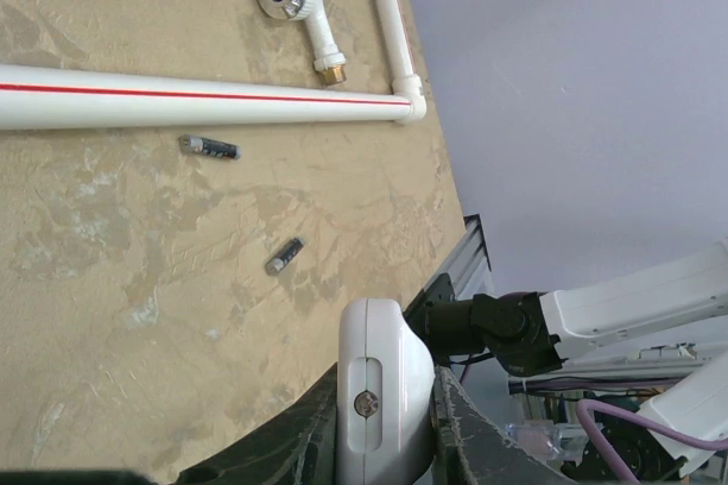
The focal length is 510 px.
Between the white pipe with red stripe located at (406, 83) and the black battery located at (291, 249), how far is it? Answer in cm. It comes to 28.8 centimetres.
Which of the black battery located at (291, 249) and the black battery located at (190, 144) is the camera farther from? The black battery located at (291, 249) is the more distant one.
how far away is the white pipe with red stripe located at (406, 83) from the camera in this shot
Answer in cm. Estimated at 57.2 centimetres.
